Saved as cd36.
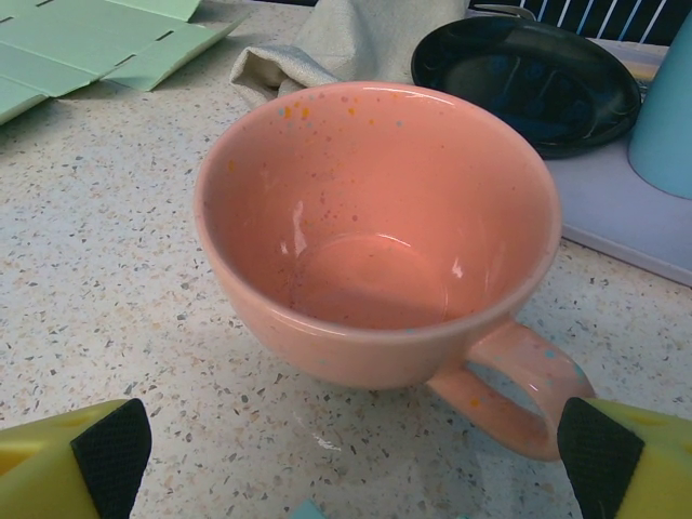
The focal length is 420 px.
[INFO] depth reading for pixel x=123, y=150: 26.4 cm
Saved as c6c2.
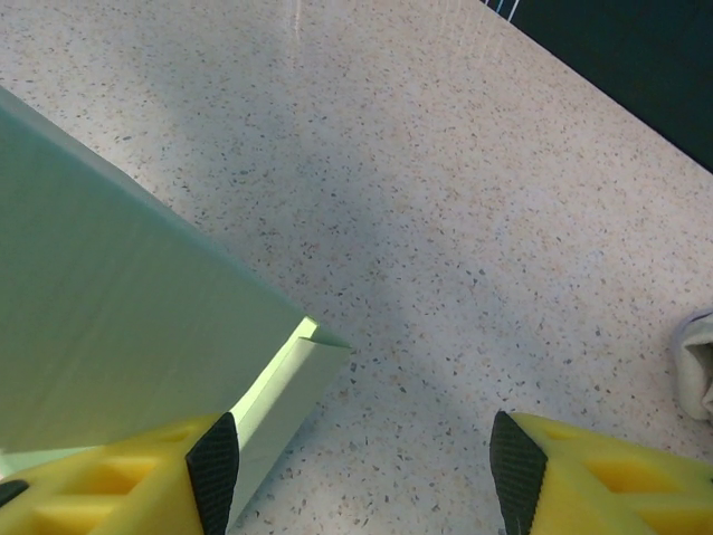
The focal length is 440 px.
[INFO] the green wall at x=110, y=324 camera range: 6.8 cm
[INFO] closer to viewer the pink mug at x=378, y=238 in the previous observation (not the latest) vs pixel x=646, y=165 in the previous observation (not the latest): the pink mug at x=378, y=238 in the previous observation (not the latest)
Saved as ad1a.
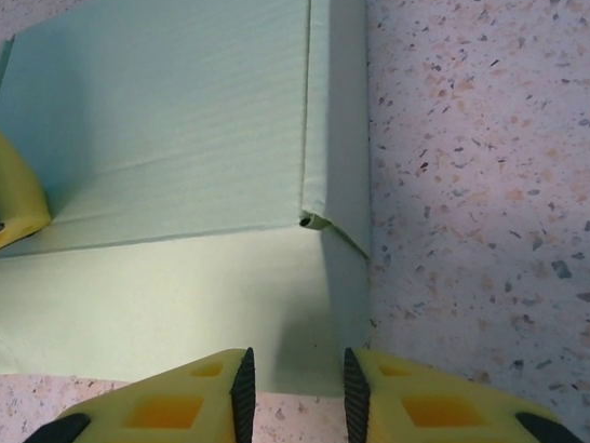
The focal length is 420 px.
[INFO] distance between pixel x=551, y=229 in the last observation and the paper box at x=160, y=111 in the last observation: 11.2 cm
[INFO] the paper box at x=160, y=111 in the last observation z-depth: 12.4 cm
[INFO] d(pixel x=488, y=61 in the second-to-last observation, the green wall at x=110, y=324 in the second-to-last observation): 43.8 cm
